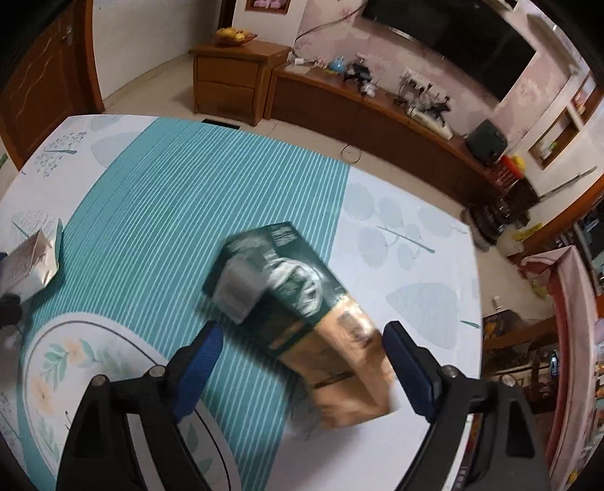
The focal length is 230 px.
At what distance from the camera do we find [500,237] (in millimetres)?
1301

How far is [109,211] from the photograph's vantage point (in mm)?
137

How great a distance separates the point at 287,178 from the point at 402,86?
5.205ft

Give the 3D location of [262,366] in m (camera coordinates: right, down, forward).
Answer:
(-0.023, 0.063, 0.125)

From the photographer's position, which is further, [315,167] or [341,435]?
[315,167]

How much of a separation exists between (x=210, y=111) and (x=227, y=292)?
1493 mm

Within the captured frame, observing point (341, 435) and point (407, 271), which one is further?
point (407, 271)

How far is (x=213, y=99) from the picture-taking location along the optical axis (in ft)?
3.456

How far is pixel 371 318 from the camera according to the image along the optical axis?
0.154m

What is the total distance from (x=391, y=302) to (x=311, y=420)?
0.333 ft

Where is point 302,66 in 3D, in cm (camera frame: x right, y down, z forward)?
(0.1, -119.2, 105.2)

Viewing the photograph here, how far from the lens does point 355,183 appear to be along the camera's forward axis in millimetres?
206

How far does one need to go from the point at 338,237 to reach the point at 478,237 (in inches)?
61.57

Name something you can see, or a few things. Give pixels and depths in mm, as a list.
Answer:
- green-and-brown carton [302, 314]: 99 mm

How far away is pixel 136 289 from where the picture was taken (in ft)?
0.402

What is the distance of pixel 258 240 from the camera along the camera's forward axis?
0.111m

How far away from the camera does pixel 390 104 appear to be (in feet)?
3.521

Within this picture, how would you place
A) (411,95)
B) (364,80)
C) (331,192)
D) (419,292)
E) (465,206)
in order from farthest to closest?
(465,206) > (411,95) > (364,80) > (331,192) > (419,292)
